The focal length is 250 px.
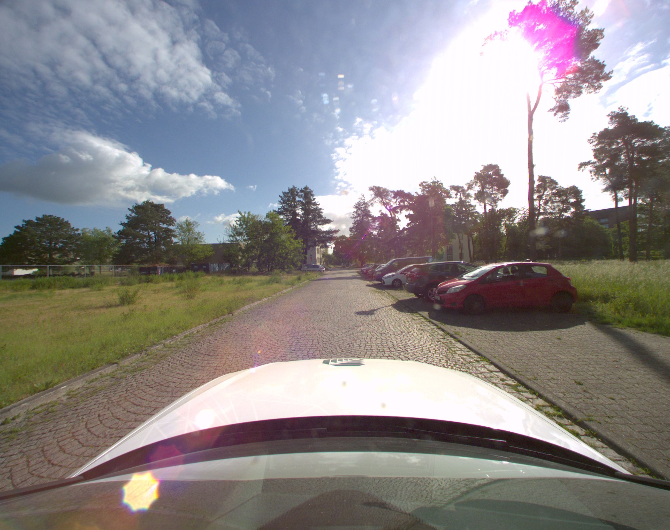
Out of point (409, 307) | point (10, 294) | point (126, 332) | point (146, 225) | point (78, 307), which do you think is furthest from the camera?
point (146, 225)

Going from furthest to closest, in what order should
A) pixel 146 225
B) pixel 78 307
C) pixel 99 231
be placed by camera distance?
pixel 99 231 → pixel 146 225 → pixel 78 307

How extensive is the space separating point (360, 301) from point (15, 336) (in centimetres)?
910

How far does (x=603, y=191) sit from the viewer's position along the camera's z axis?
3798 centimetres

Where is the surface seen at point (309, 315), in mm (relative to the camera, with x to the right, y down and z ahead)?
(-919, 1549, 7646)

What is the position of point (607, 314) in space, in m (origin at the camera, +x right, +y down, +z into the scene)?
(6.73, 1.25, 6.31)

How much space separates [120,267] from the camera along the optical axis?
60.5m

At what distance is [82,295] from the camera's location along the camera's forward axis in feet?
46.8

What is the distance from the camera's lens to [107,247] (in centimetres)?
6498

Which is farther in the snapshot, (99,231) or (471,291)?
(99,231)

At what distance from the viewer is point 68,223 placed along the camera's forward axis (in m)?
70.0

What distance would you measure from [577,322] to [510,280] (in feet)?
5.80

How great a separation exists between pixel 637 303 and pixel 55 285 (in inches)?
1206

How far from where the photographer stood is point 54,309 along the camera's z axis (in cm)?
966

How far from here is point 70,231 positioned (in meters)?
70.7

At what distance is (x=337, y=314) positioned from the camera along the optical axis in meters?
7.66

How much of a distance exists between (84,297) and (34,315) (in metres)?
6.43

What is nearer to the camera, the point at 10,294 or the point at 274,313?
the point at 274,313

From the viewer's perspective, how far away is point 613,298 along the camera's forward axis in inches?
263

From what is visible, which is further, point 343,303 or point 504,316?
point 343,303

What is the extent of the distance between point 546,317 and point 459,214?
2994 inches

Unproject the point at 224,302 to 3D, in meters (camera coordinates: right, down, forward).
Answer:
(-4.14, 1.39, 9.01)

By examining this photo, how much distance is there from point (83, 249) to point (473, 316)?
9084 centimetres
